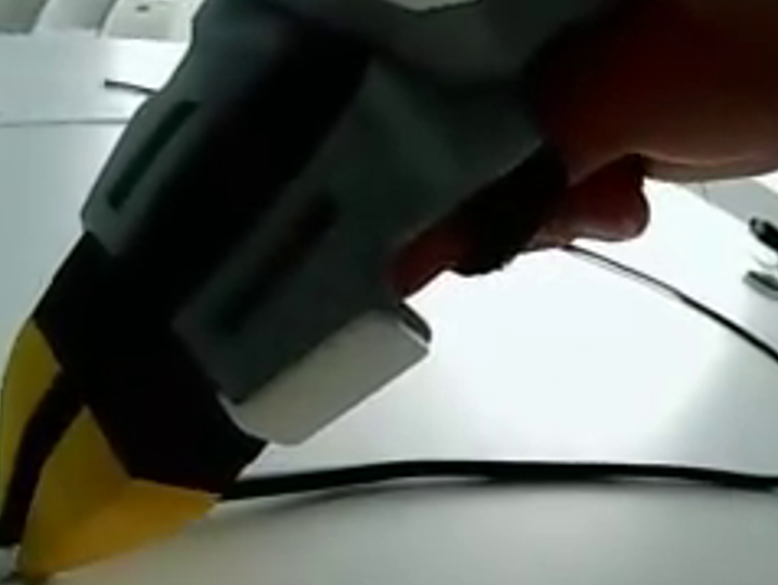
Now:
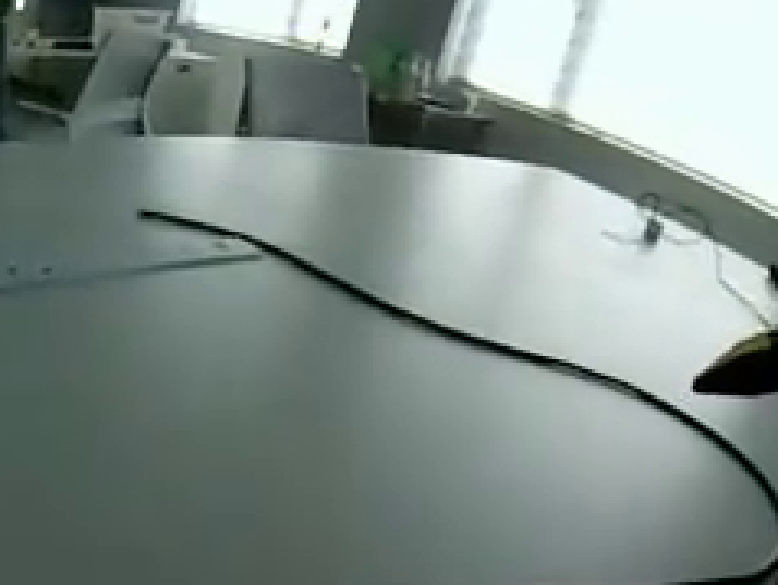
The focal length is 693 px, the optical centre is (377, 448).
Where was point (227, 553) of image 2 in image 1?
hidden
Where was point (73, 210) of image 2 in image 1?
[27, 78]
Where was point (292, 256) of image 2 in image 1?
hidden
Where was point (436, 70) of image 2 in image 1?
hidden
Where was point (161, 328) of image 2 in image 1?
hidden
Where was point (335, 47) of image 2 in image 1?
out of view
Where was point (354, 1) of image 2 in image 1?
out of view
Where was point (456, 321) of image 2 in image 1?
hidden
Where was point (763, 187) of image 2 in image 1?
hidden
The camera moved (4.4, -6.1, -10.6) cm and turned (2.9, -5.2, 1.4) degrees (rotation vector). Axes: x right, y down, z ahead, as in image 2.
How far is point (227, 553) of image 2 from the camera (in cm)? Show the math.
Match in image 1: hidden, so can't triangulate
Depth by eye ≈ 33.9 cm
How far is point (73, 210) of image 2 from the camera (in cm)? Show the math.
Match in image 1: (27, 78)
Lens distortion: too large to triangulate
Depth by eye ≈ 71.6 cm
